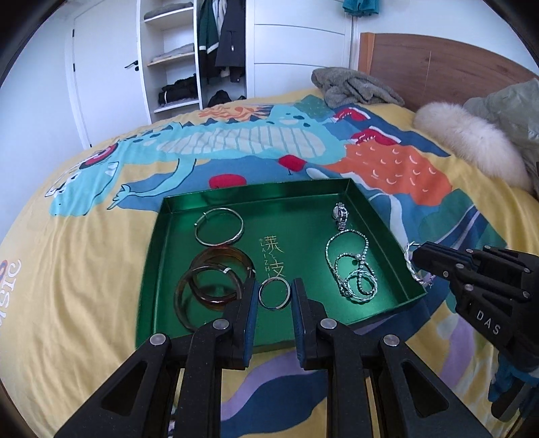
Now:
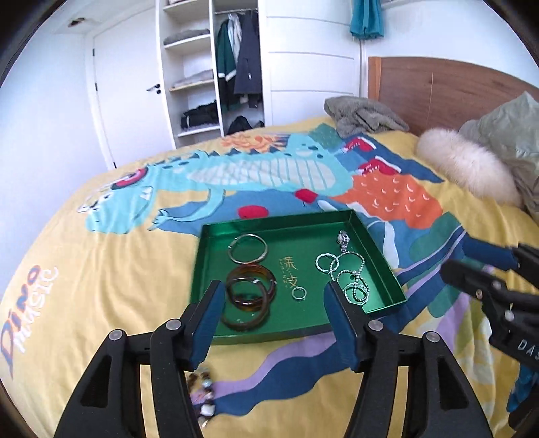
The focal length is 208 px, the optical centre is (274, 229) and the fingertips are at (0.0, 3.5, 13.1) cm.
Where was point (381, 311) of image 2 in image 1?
[396, 308]
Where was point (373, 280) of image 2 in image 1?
[380, 266]
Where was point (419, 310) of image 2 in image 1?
[437, 305]
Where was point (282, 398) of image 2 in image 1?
[269, 430]
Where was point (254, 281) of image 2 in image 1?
[224, 270]
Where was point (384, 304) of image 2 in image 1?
[395, 297]
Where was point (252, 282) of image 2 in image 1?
[222, 271]
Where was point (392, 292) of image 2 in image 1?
[405, 282]
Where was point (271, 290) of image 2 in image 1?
[248, 281]
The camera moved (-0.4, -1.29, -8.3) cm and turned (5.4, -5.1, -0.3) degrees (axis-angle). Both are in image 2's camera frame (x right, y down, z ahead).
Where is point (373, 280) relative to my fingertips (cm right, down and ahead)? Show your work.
Match in image 1: (380, 266)
Lens distortion: noticeable, but triangulation still works here
Without the rotation = (380, 266) rotated by (-5.4, 5.1, 0.3) degrees = (407, 290)
Parallax in x = 407 - 373 = 34 px
Pixels from centre = 407 - 274 = 133 px
Depth = (focal length * move right - pixels from centre * move ahead) / parallax = (208 * (-0.4) - 133 * (-8.3)) / 34 = (-83.2 - (-1103.9)) / 34 = 1020.7 / 34 = 30.0 cm
Right of the camera ~ 15.9 cm
Down from the camera ~ 8.2 cm
Offset = (right, down, depth) - fingertips = (15.9, 8.2, 30.0) - (0.0, 3.5, 13.1) = (15.9, 4.7, 16.9) cm
Would the fingertips close on that exact spot? no
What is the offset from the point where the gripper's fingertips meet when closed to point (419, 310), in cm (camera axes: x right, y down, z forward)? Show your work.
Match in image 1: (437, 305)
Lens distortion: too large to triangulate
Depth ~ 23.9 cm
Right of the camera ~ 21.8 cm
Down from the camera ~ 12.2 cm
Offset = (right, down, depth) - fingertips = (21.8, 12.2, 23.9) - (0.0, 3.5, 13.1) = (21.8, 8.7, 10.8) cm
Would the fingertips close on that exact spot? no
